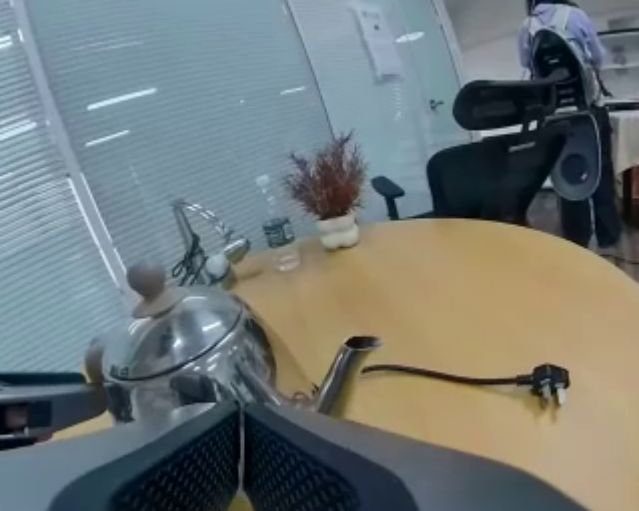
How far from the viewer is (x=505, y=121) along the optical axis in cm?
75.7

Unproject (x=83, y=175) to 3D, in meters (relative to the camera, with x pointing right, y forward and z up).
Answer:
(-0.649, 0.665, 0.232)

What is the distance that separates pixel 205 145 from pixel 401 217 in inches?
48.52

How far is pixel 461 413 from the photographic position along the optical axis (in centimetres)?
27.3

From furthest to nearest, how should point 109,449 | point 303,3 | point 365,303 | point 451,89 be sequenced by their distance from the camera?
point 451,89
point 303,3
point 365,303
point 109,449

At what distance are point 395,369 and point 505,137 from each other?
2.491 ft

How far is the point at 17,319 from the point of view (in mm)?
553

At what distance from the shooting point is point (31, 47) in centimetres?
50.2

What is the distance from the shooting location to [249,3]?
1.008 meters

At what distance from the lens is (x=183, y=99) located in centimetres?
86.2

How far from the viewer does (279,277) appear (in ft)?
2.295

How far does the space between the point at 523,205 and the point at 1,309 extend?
1680mm

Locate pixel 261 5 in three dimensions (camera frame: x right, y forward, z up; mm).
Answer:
(-190, 1051, 1059)

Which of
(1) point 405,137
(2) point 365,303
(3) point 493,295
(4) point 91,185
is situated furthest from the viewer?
(1) point 405,137

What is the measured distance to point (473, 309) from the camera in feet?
1.360

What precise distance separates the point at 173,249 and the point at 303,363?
673 mm

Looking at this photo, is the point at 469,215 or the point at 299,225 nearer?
the point at 469,215

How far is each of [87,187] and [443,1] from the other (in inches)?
137.79

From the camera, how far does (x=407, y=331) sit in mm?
409

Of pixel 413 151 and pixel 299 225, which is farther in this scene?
pixel 413 151

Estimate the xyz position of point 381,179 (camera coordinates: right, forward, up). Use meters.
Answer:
(0.290, 1.397, 0.345)

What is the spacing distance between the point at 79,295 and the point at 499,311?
37.86 inches

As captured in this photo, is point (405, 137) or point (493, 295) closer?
point (493, 295)
